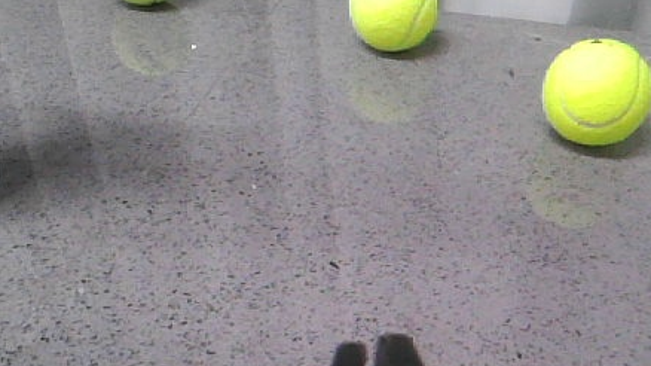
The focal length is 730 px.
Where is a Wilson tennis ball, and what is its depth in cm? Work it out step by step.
Pixel: (596, 84)
Edge pixels: (598, 39), (598, 145)
Apparent size = 145 - 39 = 106 px
Real size ≈ 6.5 cm
Distance from the camera = focal length · real size / apparent size = 730 · 6.5 / 106 = 44.8 cm
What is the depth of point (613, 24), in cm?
66.7
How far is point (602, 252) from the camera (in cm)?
38.7
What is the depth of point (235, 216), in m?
0.392
